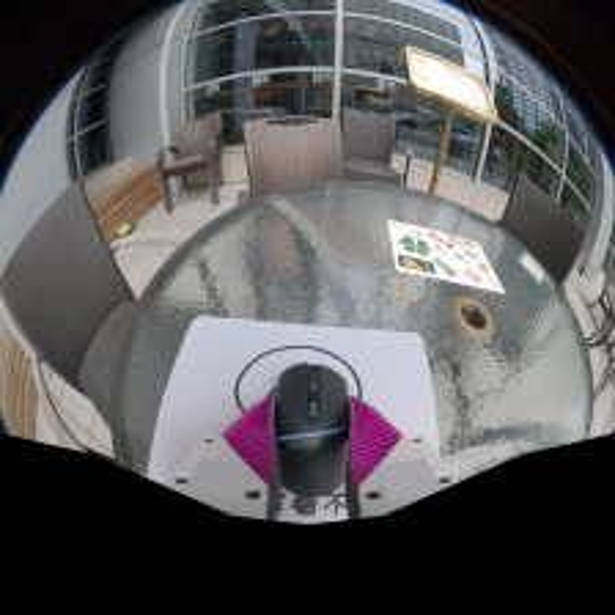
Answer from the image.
Tell me how far into the scene the spot at (188, 363) sits, measured from the camera.
Answer:
around 23 centimeters
Estimate how far from the lens the spot at (459, 196) is.
Answer:
around 226 centimeters
From where this photo was taken, how far away is the spot at (421, 333)?
Answer:
around 26 centimeters
